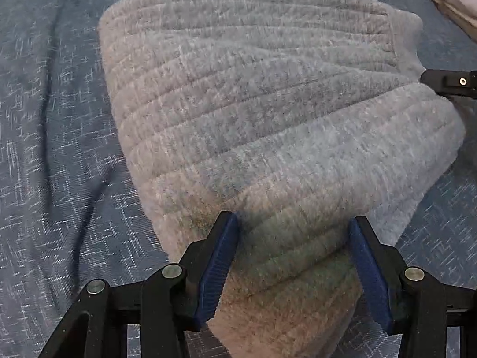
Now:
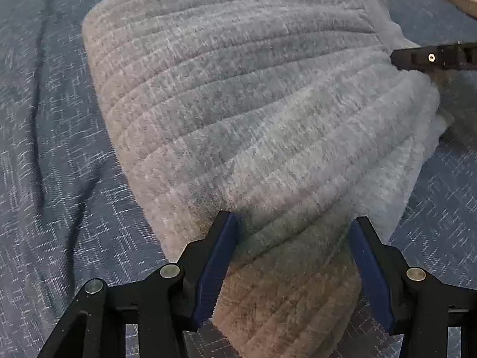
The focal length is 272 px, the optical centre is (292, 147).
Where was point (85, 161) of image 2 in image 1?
[96, 163]
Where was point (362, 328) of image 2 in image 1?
[352, 343]
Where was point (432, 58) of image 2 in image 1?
moved
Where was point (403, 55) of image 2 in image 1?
moved
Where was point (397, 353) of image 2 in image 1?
out of view
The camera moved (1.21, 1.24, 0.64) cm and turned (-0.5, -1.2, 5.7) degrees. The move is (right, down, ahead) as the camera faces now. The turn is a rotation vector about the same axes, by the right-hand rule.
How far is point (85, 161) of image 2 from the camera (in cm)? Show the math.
Match in image 1: (96, 163)
Lens distortion: too large to triangulate
Depth ~ 14.1 cm
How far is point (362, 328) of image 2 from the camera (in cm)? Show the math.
Match in image 1: (352, 343)
Lens distortion: too large to triangulate
Depth ~ 13.0 cm
